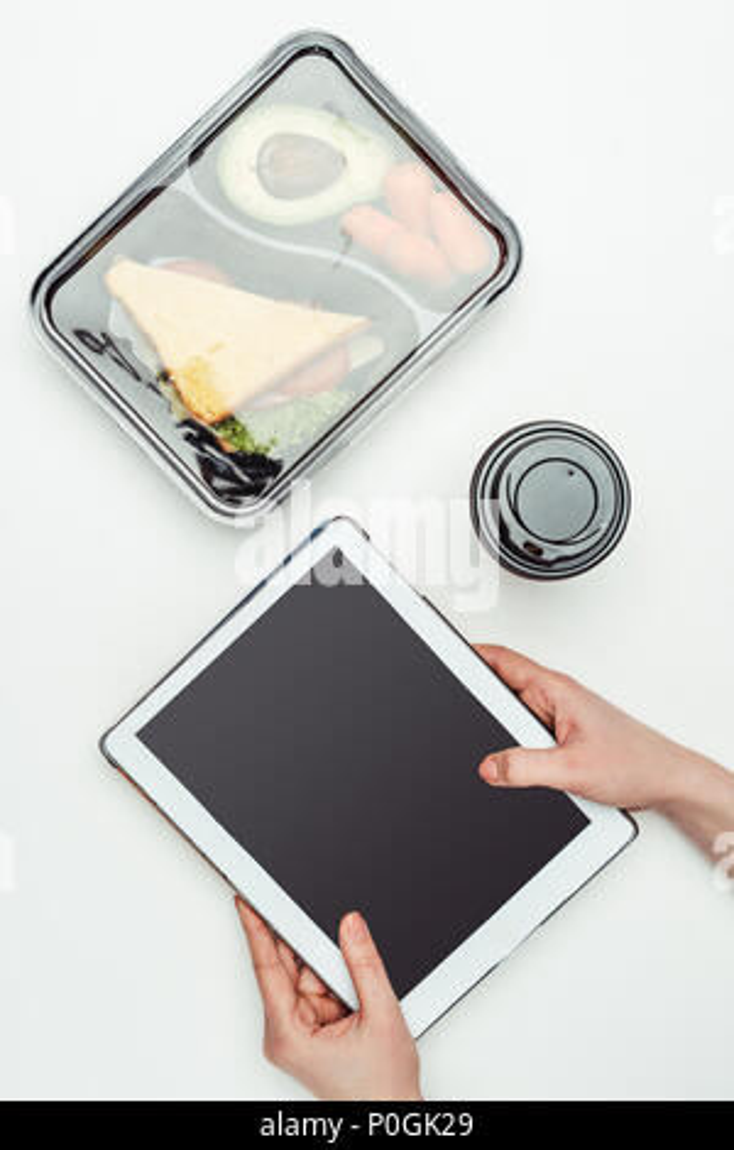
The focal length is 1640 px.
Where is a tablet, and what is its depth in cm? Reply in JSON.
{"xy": [363, 774], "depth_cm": 90.8}
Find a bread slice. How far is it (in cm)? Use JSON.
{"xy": [223, 333], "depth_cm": 89.4}
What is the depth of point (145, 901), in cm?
93.7
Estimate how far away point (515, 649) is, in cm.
94.7
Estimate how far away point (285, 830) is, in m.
0.901
